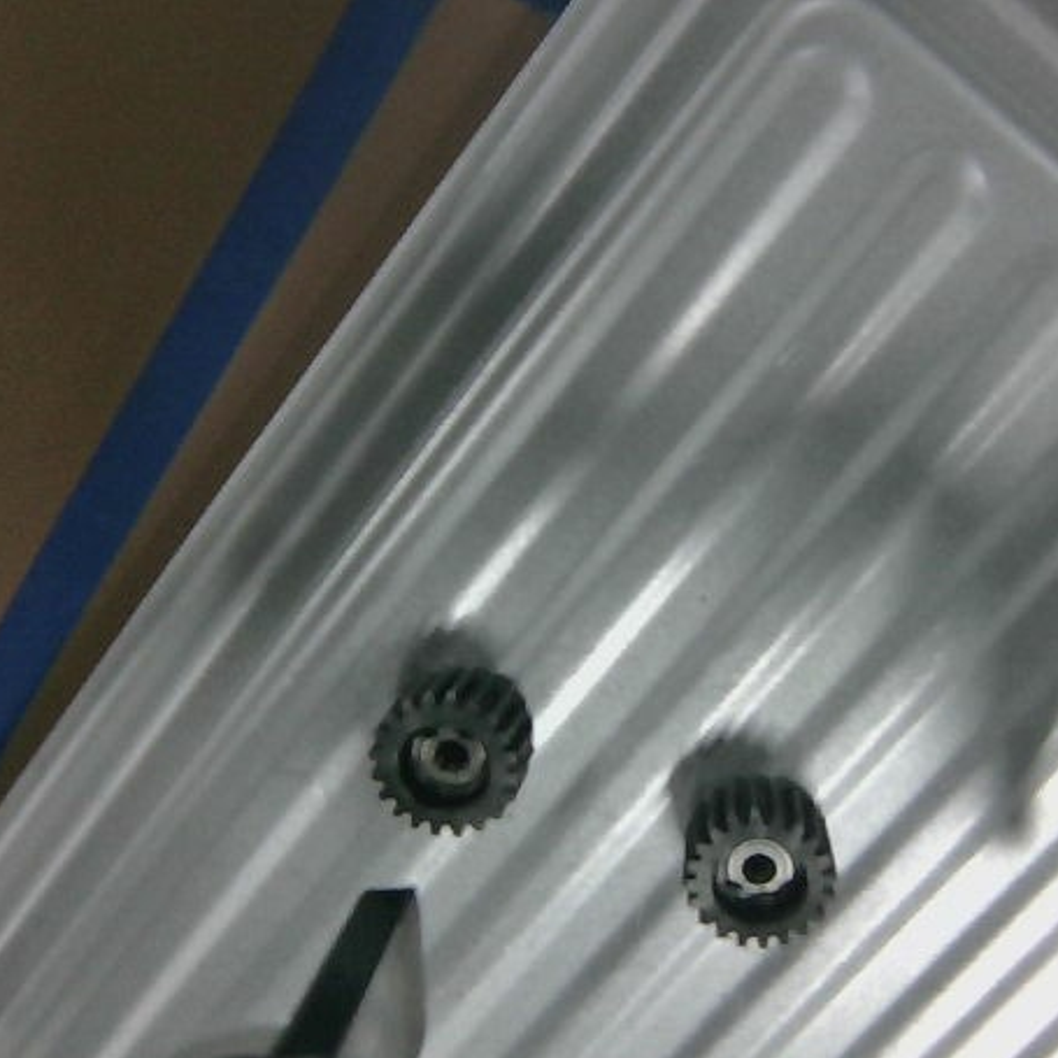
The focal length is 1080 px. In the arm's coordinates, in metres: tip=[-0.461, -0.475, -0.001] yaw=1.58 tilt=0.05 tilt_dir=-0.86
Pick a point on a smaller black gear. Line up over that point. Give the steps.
Smaller black gear: at (454, 745)
Going straight down, the gripper lands at: (742, 907)
Offset right in the picture ≈ -0.041 m
Offset up in the picture ≈ 0.025 m
Picture right, in the arm's axes = (cos(yaw), sin(yaw)) = (cos(1.58), sin(1.58)) = (-0.009, 1.000)
Picture up, in the arm's axes = (-sin(yaw), cos(yaw)) = (-1.000, -0.009)
Move = offset right × picture right + offset up × picture up = -0.041 × (-0.009, 1.000) + 0.025 × (-1.000, -0.009) = (-0.025, -0.041) m
Target = tip + move = (-0.461, -0.475) + (-0.025, -0.041) = (-0.486, -0.516) m
Length of the move = √((-0.025)² + (-0.041)²) = 0.048 m
Already lined up (within 0.02 m)? 0.048 ≥ 0.02, so no
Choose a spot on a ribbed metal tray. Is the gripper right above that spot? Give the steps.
Ribbed metal tray: at (873, 384)
Going straight down, the gripper lands at: (742, 907)
Offset right in the picture ≈ 0.019 m
Offset up in the picture ≈ 0.076 m
Picture right, in the arm's axes = (cos(yaw), sin(yaw)) = (cos(1.58), sin(1.58)) = (-0.009, 1.000)
Picture up, in the arm's axes = (-sin(yaw), cos(yaw)) = (-1.000, -0.009)
Move = offset right × picture right + offset up × picture up = 0.019 × (-0.009, 1.000) + 0.076 × (-1.000, -0.009) = (-0.076, 0.018) m
Target = tip + move = (-0.461, -0.475) + (-0.076, 0.018) = (-0.537, -0.457) m
Length of the move = √((-0.076)² + 0.018²) = 0.078 m
Lined up (within 0.02 m)? 0.078 ≥ 0.02, so no
